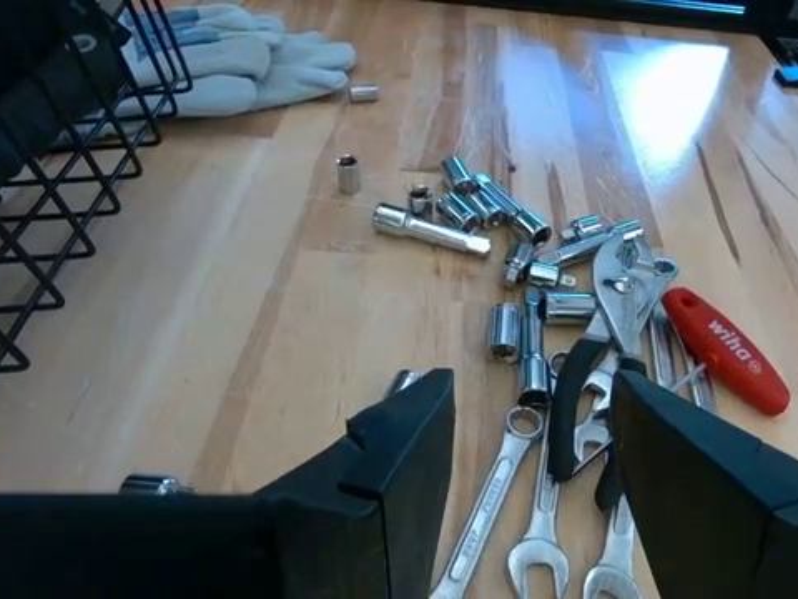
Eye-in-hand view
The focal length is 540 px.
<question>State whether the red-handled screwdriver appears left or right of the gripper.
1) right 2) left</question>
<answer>1) right</answer>
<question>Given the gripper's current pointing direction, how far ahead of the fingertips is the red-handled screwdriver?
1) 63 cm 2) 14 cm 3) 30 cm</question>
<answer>2) 14 cm</answer>
